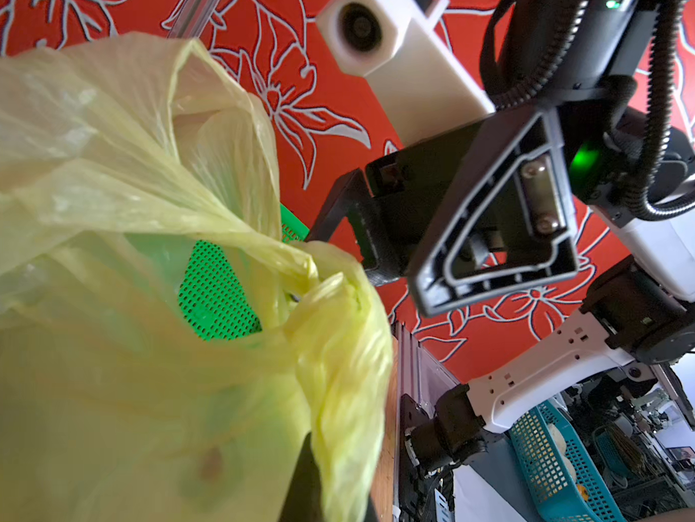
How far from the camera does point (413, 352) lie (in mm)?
805

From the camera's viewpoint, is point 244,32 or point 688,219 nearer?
point 688,219

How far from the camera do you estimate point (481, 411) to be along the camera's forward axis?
1.610 ft

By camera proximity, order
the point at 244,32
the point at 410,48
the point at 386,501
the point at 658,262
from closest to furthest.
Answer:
the point at 410,48 < the point at 658,262 < the point at 386,501 < the point at 244,32

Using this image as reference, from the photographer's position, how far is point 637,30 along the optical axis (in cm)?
16.1

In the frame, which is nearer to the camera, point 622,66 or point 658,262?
point 622,66

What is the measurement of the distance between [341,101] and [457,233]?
0.586 meters

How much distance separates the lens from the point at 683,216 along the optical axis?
10.14 inches

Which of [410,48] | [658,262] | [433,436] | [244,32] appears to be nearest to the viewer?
[410,48]

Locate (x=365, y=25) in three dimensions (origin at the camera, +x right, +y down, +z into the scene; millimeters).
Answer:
(7, -95, 146)

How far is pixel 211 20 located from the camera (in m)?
0.618

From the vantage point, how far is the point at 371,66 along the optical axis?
15.2 centimetres

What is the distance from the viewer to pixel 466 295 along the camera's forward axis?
13.2cm

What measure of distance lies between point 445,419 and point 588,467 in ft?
2.004

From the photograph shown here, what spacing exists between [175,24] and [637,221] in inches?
28.80

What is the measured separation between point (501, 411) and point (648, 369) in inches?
8.20

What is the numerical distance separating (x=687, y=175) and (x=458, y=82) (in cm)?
18.9

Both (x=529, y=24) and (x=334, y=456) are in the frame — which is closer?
(x=334, y=456)

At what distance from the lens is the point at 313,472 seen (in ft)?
0.248

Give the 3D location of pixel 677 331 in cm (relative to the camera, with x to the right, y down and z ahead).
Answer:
(30.2, 6.0, 32.7)

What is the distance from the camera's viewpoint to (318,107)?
0.656 m

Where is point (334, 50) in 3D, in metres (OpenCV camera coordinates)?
(-0.006, -0.089, 0.152)

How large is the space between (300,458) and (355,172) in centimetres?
14.7
